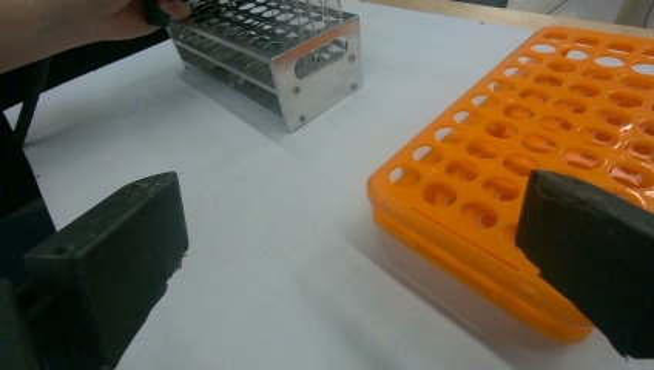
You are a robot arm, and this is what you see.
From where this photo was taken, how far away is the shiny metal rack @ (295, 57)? 28.1 cm
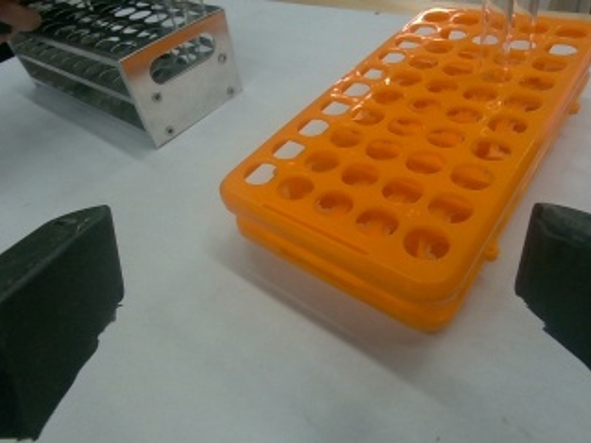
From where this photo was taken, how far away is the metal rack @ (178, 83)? 31.4 cm
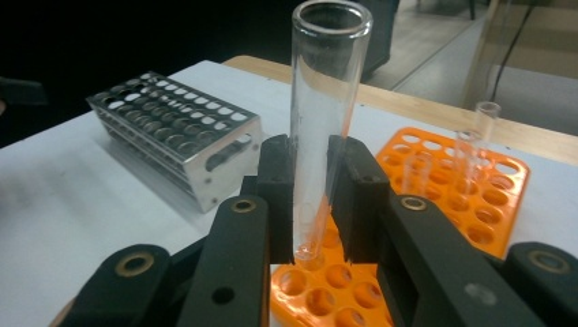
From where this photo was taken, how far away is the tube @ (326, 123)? 7.3 cm
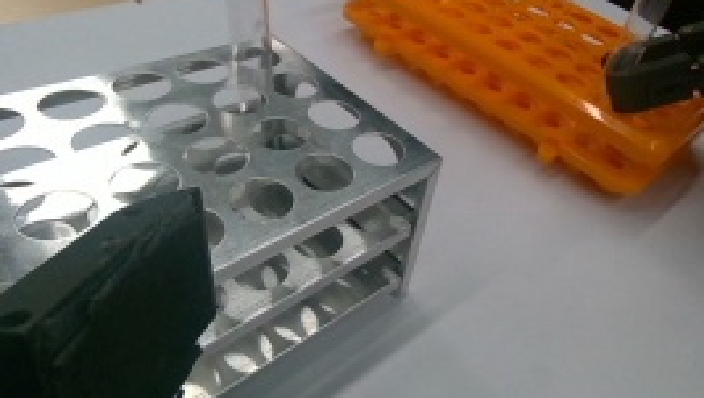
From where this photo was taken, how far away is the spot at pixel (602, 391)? 22.0 cm
